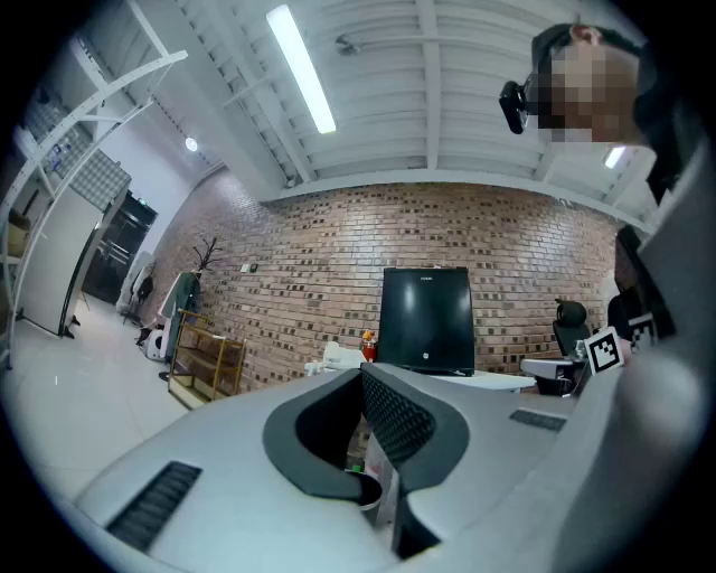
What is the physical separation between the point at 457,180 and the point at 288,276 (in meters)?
1.96

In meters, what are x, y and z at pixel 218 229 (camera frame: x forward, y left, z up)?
(2.116, 2.206, 0.850)

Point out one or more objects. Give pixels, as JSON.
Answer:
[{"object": "long tube light", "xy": [301, 69]}, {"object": "white beamed ceiling", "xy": [471, 101]}]

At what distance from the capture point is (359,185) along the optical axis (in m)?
1.72

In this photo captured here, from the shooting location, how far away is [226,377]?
1.17 m

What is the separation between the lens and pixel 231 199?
2.43 m

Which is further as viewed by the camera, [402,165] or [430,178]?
[402,165]

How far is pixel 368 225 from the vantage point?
4.823 feet

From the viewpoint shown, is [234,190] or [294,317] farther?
[234,190]

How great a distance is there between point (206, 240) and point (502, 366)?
3.84m

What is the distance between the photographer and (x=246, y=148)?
139.0 centimetres

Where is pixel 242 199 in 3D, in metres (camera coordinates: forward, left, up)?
(2.287, 1.947, 1.400)

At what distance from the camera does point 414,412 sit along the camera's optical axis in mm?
62

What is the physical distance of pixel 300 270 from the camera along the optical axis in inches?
56.74

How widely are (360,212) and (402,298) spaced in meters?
1.12

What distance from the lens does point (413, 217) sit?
1405 mm

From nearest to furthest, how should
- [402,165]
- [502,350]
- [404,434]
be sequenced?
[404,434] → [502,350] → [402,165]

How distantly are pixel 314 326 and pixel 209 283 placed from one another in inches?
63.95
